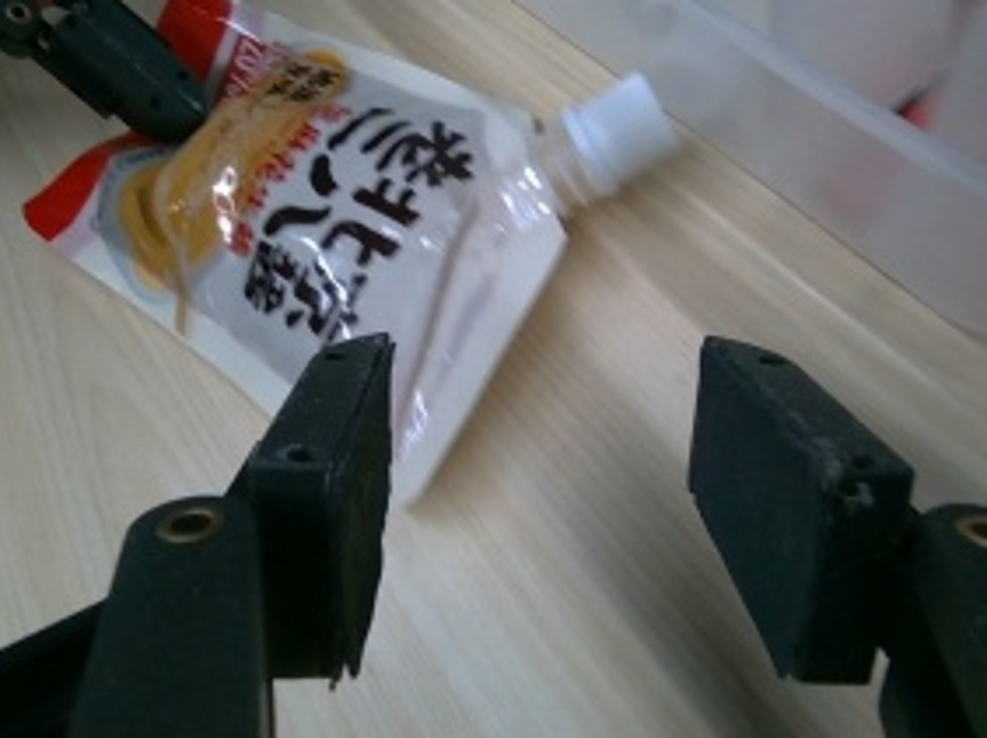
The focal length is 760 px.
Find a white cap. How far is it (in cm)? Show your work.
Pixel: (621, 131)
Endpoints: (583, 155), (659, 112)
Size in the image = √((659 - 583)² + (155 - 112)²) = 87 px
True size ≈ 1.8 cm
Distance = focal length × true size / size in the image = 760 × 1.8 / 87 = 15.7 cm
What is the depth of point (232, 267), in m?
0.176
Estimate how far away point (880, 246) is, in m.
0.129
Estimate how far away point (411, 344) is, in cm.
15.7
